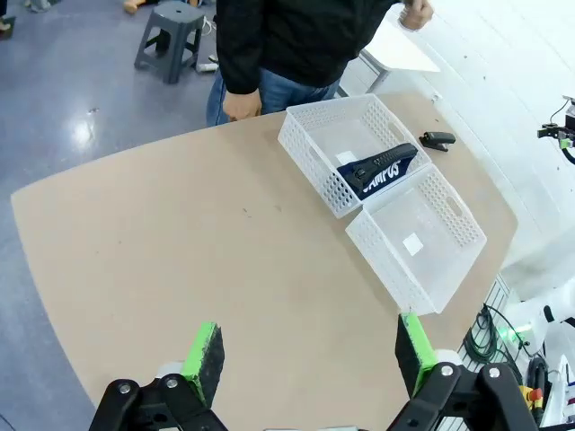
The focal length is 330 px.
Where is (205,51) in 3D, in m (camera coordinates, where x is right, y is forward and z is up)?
(-0.569, 2.016, 1.173)

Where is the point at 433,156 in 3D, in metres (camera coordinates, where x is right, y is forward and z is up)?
(0.403, 0.823, 0.174)

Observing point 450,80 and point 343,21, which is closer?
point 343,21

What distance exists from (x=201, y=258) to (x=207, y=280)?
32 mm

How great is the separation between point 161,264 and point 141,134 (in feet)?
4.508

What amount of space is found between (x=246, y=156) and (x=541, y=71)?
1.801 m

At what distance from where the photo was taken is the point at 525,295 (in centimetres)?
181.9

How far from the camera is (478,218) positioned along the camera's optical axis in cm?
78.2

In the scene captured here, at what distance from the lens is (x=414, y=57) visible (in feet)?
3.959

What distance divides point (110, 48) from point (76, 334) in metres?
2.117

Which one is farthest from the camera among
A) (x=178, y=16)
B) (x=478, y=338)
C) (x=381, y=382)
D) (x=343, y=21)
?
(x=178, y=16)

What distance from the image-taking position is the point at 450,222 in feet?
2.185

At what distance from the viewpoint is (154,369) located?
332 mm

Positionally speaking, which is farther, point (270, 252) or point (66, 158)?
point (66, 158)

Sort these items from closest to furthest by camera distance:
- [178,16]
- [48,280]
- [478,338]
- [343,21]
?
[48,280], [343,21], [478,338], [178,16]

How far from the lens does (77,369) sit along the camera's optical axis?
11.44 inches

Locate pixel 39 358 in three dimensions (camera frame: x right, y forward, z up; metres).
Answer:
(-0.918, 0.879, -0.517)

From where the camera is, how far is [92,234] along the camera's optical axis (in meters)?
0.373

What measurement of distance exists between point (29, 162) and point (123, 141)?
508 millimetres

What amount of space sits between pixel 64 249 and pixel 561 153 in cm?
216.3

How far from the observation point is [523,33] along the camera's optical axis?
1.249m

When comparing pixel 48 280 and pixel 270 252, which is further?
pixel 270 252

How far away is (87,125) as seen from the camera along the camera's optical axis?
141.9 cm
